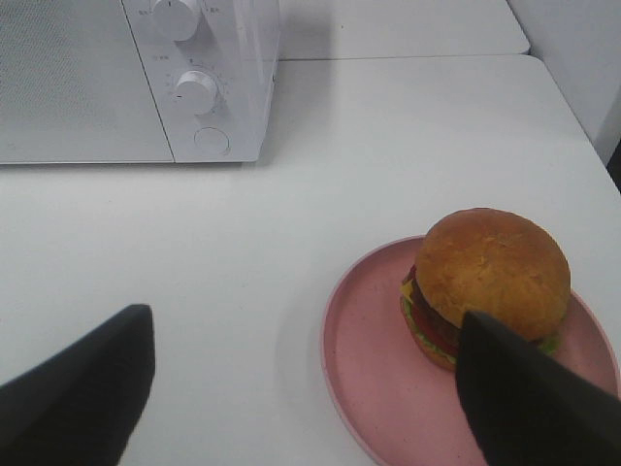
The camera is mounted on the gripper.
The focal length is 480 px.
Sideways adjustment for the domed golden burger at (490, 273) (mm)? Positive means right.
114
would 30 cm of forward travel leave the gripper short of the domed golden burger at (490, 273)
No.
